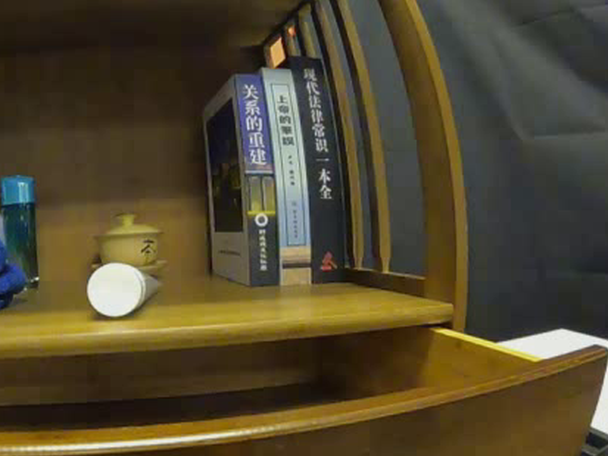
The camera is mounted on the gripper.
Q1. Checking: how far is the small lidded jar located at (130, 240) from my camera right now, in mm? Reply in plain English.
A1. The scene depth at the small lidded jar located at (130, 240) is 540mm.

Q2. From this vantage point, how far off is the countertop located at (234, 315), in mm? Reply in plain English.
A2. The range from the camera to the countertop located at (234, 315) is 338mm.

Q3. Check: the spot at (68, 278) nearer than 1000mm to camera? Reply YES or NO.
A3. YES

Q4. how far is the countertop located at (234, 315) from the small lidded jar located at (130, 240) in real life
(Unit: mm) Reply in plain English.
A4. A string stretched from the small lidded jar located at (130, 240) to the countertop located at (234, 315) would measure 260mm.

Q5. Does the spot at (231, 193) appear closer to the camera than the spot at (305, 430) in this picture? Reply YES or NO.
A5. NO

Q6. Estimate the real-world distance between the spot at (476, 297) and the spot at (449, 161). (Unit: mm) Reply in plain English.
A6. Straight-line distance, the spot at (476, 297) to the spot at (449, 161): 880mm.

Q7. dist the spot at (349, 164) to the spot at (34, 77), in mm? Reply in plain English.
A7. The spot at (34, 77) lies at a distance from the spot at (349, 164) of about 454mm.

